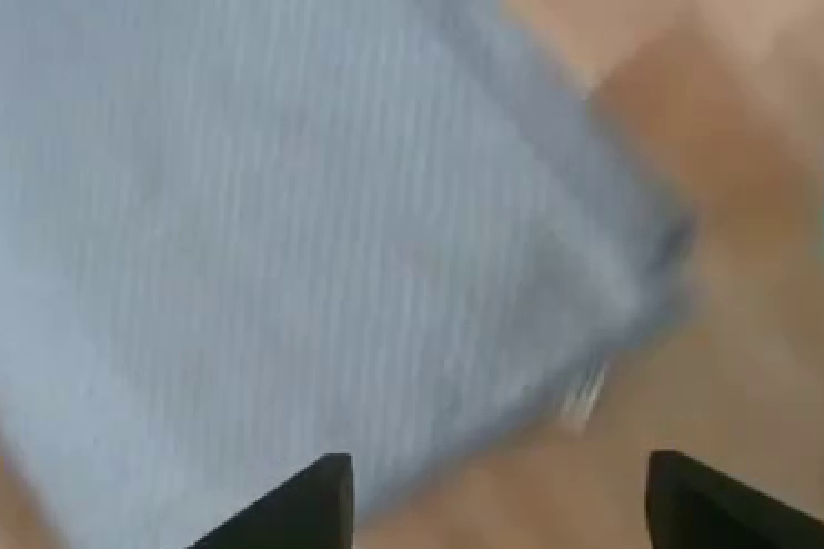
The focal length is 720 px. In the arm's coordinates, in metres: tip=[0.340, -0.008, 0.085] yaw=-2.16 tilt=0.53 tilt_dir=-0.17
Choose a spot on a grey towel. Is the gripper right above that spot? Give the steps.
Grey towel: pixel (280, 234)
Spot straight below the gripper: (556, 468)
Offset right in the picture: about -0.082 m
Offset up in the picture: about 0.070 m
Picture right, in the arm's axes = (cos(yaw), sin(yaw)) = (cos(-2.16), sin(-2.16)) = (-0.556, -0.831)
Picture up, in the arm's axes = (-sin(yaw), cos(yaw)) = (0.831, -0.556)
Move = offset right * picture right + offset up * picture up = -0.082 * (-0.556, -0.831) + 0.070 * (0.831, -0.556) = (0.104, 0.029) m
Goal = tip + move = (0.340, -0.008) + (0.104, 0.029) = (0.444, 0.021) m
Distance to move = sqrt(0.104^2 + 0.029^2) = 0.108 m
Lined up (within 0.02 m)? 0.108 >= 0.02, so no
